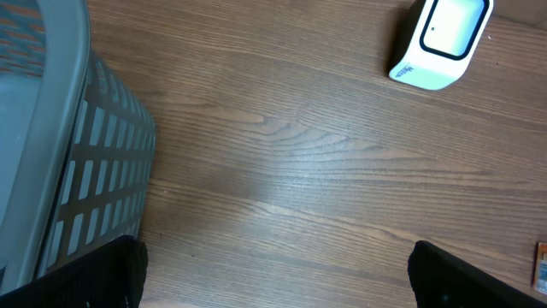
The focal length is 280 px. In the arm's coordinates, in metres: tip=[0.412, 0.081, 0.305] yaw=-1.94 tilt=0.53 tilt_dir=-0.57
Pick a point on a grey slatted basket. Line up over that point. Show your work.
Grey slatted basket: pixel (84, 142)
Spot straight below the gripper: (249, 190)
Error right in the picture ≈ -0.110 m
Error up in the picture ≈ 0.045 m
Picture right, in the arm's axes = (cos(yaw), sin(yaw)) = (cos(-1.94), sin(-1.94)) = (-0.361, -0.933)
Picture up, in the arm's axes = (-sin(yaw), cos(yaw)) = (0.933, -0.361)
Move = error right · picture right + error up · picture up = -0.110 · (-0.361, -0.933) + 0.045 · (0.933, -0.361) = (0.082, 0.086) m
Target = tip + move = (0.412, 0.081) + (0.082, 0.086) = (0.494, 0.167) m
Distance to move = √(0.082² + 0.086²) = 0.119 m
Lined up to begin with (within 0.02 m)? 0.119 ≥ 0.02, so no
